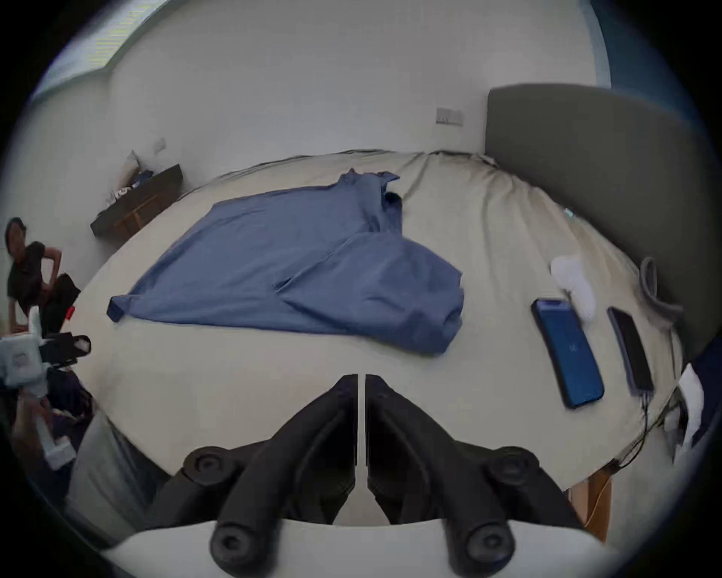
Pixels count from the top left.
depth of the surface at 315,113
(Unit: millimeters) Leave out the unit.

997

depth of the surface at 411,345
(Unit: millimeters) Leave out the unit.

193

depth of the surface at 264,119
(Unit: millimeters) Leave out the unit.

997

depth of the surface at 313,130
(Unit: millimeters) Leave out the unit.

1075

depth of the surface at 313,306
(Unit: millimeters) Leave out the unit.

228

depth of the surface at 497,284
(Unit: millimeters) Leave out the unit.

256

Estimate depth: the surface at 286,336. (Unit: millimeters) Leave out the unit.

224

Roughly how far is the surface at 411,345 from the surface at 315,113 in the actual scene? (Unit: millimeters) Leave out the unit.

1417

